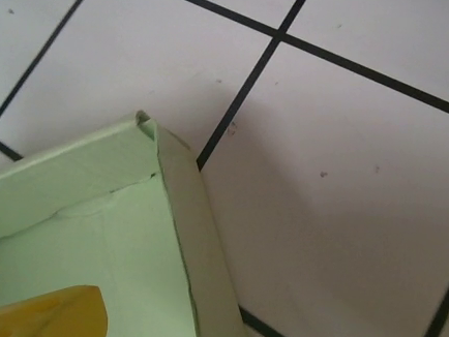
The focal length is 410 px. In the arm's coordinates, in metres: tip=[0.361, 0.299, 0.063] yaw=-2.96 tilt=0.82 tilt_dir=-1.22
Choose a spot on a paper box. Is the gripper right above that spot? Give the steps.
Paper box: at (105, 211)
Spot straight below the gripper: (301, 302)
Error right in the picture ≈ -0.077 m
Error up in the picture ≈ 0.035 m
Picture right, in the arm's axes = (cos(yaw), sin(yaw)) = (cos(-2.96), sin(-2.96)) = (-0.984, -0.181)
Picture up, in the arm's axes = (-sin(yaw), cos(yaw)) = (0.181, -0.984)
Move = error right × picture right + error up × picture up = -0.077 × (-0.984, -0.181) + 0.035 × (0.181, -0.984) = (0.082, -0.021) m
Target = tip + move = (0.361, 0.299) + (0.082, -0.021) = (0.443, 0.278) m
Length of the move = √(0.082² + (-0.021)²) = 0.085 m
Lined up (within 0.02 m)? 0.085 ≥ 0.02, so no
